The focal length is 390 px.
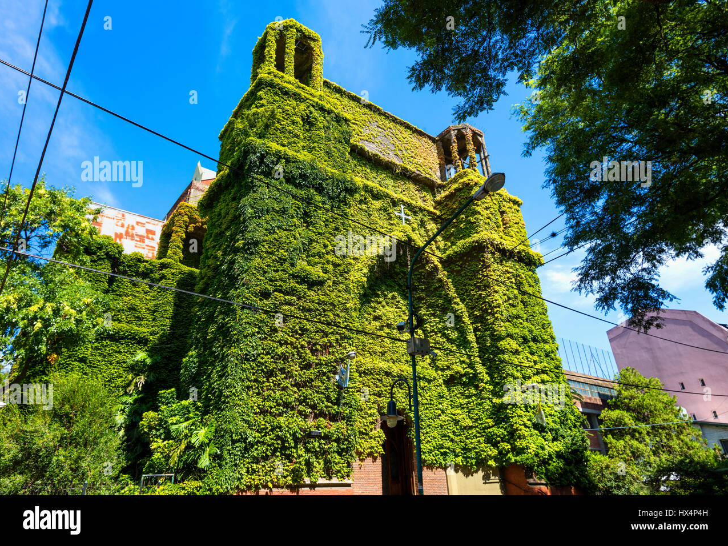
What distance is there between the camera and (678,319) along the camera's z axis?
3769 cm

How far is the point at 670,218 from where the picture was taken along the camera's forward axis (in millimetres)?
10218

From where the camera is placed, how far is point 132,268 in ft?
62.9

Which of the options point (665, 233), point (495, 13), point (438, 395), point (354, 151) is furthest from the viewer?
point (354, 151)

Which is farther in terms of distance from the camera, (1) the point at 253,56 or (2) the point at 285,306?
(1) the point at 253,56

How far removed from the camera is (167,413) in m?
12.5

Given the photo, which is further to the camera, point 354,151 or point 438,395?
point 354,151

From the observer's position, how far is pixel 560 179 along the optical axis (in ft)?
40.9

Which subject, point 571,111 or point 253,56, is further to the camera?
point 253,56

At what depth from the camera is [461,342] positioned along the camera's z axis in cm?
1831

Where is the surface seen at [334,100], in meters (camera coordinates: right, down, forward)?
(-1.55, -9.20, 21.04)

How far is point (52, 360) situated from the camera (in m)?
15.8

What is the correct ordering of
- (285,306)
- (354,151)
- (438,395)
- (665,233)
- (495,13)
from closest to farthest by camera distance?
(495,13)
(665,233)
(285,306)
(438,395)
(354,151)

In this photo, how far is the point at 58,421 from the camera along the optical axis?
42.3 ft

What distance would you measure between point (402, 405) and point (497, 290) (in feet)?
23.7

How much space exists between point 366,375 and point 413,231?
27.4 feet

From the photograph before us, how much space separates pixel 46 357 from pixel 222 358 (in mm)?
8683

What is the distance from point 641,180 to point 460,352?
8.92 meters

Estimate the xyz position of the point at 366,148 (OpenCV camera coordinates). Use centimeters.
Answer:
(13, -663, 2100)

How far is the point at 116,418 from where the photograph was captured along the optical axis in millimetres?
14889

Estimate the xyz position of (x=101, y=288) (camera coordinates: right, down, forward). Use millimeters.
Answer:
(-11937, 690, 17985)

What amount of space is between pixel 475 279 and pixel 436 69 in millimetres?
11770

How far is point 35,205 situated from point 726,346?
165ft
